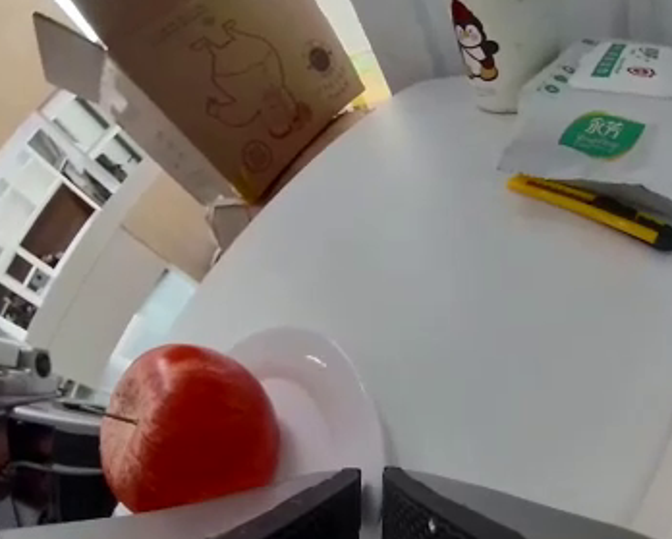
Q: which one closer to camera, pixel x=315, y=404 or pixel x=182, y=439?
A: pixel x=182, y=439
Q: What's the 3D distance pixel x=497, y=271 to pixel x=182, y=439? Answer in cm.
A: 17 cm
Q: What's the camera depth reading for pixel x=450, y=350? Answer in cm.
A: 12 cm
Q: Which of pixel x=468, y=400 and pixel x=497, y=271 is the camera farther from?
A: pixel x=497, y=271
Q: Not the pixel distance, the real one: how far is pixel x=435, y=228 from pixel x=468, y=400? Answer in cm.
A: 11 cm
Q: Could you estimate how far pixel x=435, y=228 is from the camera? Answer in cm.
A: 18 cm
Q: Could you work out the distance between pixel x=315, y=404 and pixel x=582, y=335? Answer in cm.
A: 13 cm
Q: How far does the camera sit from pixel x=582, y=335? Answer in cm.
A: 9 cm
